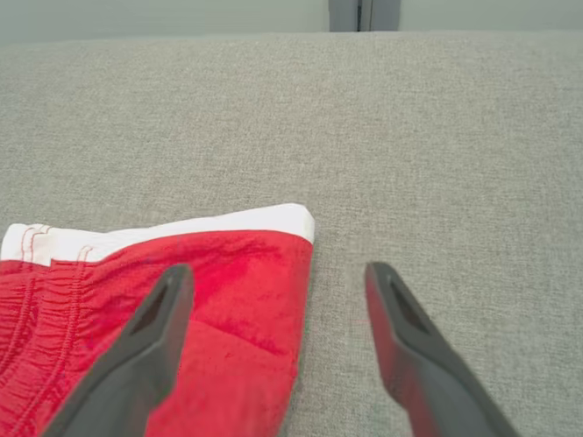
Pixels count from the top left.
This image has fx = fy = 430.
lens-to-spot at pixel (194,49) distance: 36.9cm
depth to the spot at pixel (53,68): 37.3cm
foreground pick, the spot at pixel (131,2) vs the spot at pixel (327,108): the spot at pixel (327,108)
